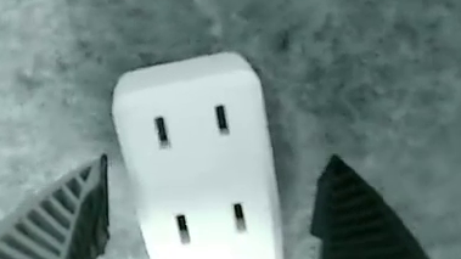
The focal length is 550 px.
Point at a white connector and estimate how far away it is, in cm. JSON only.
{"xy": [189, 118], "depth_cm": 11.0}
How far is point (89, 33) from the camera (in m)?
0.124
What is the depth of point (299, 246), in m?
0.139
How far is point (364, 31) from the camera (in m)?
0.125
